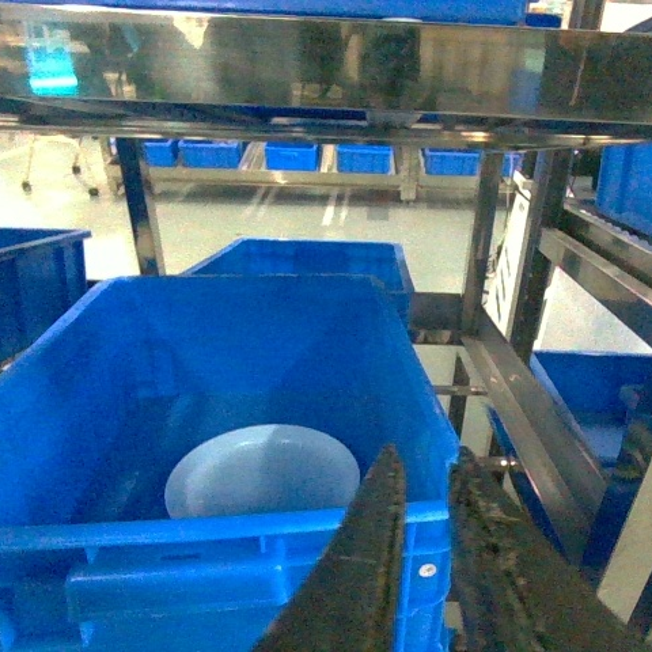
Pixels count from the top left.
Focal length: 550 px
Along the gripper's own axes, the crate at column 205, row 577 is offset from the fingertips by 95 millimetres to the left, 169 millimetres down and 96 millimetres forward.
